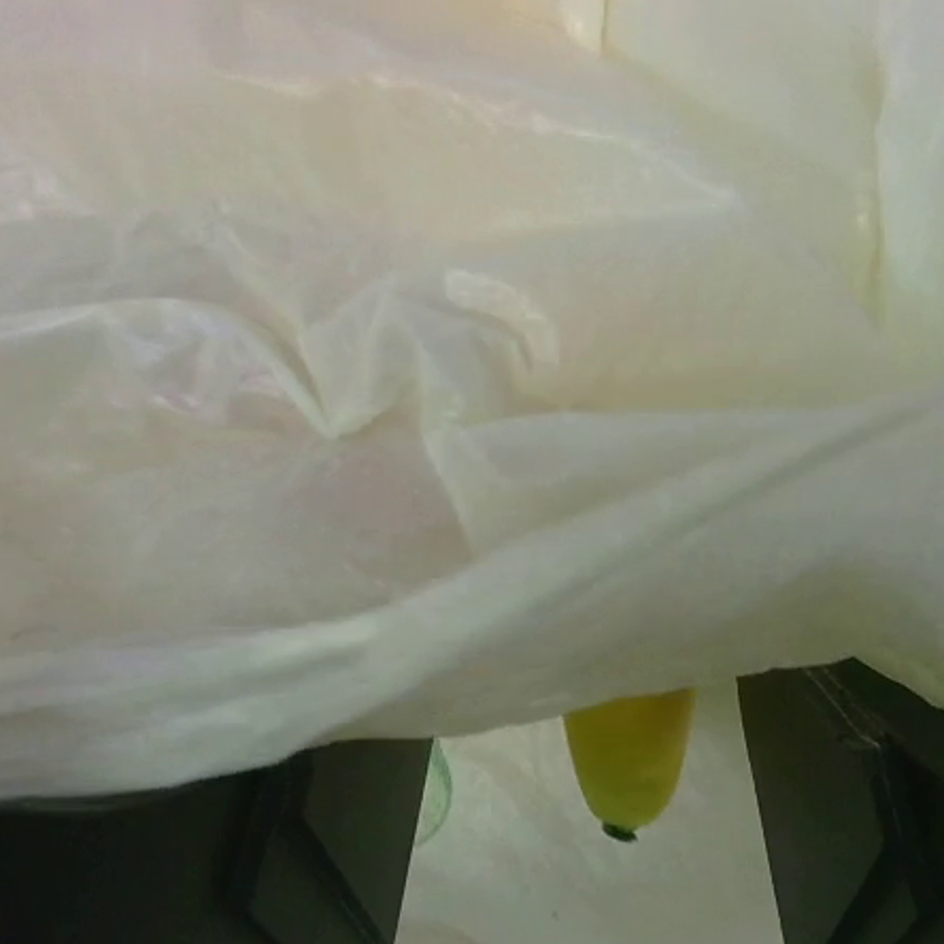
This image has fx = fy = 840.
Edge to edge, the yellow fruit spans 2cm.
Looking through the camera, the yellow fruit is about 16cm away.
